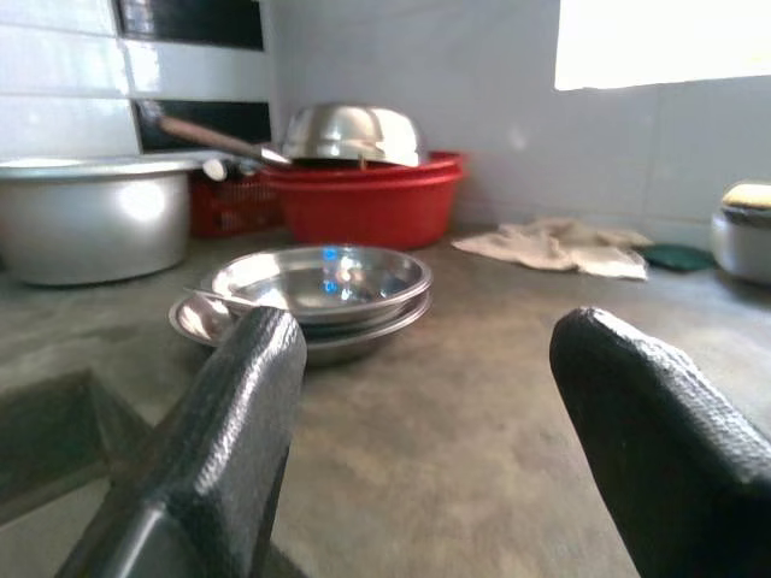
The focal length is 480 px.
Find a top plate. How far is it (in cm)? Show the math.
Pixel: (330, 283)
Opposite edges: (201, 285), (429, 285)
Span in pixels = 429 - 201 = 228 px
True span ≈ 17.0 cm
Depth = focal length · true span / span in pixels = 480 · 17.0 / 228 = 35.8 cm
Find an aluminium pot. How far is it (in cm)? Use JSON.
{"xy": [111, 243], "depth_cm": 49.4}
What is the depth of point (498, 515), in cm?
19.5
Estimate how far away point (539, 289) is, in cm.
46.5
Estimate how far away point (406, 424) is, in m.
0.258
